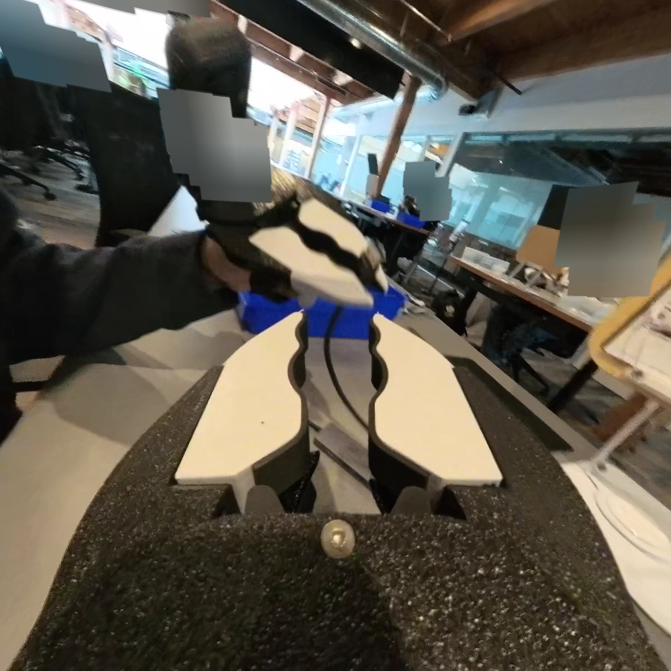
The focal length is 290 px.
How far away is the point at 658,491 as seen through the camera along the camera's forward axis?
66.09 inches

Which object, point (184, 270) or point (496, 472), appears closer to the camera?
point (496, 472)

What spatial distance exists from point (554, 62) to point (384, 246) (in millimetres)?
3311

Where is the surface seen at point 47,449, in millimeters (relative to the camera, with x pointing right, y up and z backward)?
(-222, -88, -226)

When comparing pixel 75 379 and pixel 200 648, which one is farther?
pixel 75 379

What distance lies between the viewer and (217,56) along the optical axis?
0.147 metres

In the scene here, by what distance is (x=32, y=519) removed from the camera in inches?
7.41

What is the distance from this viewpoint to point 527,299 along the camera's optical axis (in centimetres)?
168.7

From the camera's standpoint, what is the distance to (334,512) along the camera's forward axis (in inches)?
9.96

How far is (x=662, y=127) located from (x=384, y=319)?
474.9cm

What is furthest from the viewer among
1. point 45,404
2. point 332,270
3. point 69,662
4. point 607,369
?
point 607,369

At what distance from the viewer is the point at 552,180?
388.8 cm

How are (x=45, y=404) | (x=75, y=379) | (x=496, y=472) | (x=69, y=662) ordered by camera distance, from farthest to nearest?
(x=75, y=379) > (x=45, y=404) > (x=496, y=472) > (x=69, y=662)

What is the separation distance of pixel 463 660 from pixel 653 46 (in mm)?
5290

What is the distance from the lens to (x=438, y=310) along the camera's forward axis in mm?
2762

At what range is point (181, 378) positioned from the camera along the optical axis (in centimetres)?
33.4

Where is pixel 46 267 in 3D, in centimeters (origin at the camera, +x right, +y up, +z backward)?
(-26.7, 6.4, -27.3)

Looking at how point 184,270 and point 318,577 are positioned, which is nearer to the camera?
point 318,577

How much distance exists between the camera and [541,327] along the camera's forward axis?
5.425 feet

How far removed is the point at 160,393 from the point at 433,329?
24.99 inches

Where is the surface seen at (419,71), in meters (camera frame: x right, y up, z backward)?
(1.239, 3.859, -4.261)

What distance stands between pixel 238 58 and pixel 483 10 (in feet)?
17.097

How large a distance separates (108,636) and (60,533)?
22.4cm
